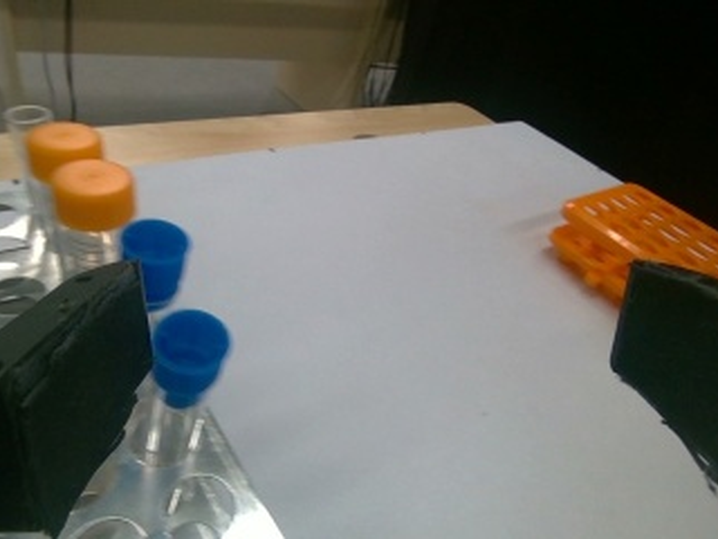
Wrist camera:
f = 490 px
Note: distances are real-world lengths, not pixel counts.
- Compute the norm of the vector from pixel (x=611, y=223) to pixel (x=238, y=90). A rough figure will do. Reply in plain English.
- Straight line: 206 centimetres.
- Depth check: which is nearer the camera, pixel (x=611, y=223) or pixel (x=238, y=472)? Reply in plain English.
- Pixel (x=238, y=472) is closer.
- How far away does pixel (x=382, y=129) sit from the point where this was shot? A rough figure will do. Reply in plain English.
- About 59 centimetres.
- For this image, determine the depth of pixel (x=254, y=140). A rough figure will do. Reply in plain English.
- Pixel (x=254, y=140) sits about 48 centimetres away.
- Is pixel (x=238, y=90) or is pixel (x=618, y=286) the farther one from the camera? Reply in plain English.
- Pixel (x=238, y=90), I'd say.
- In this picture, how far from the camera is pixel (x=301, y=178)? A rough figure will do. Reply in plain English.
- Somewhere near 41 centimetres.
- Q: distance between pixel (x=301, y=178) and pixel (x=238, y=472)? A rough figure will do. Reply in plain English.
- About 30 centimetres, straight-line.
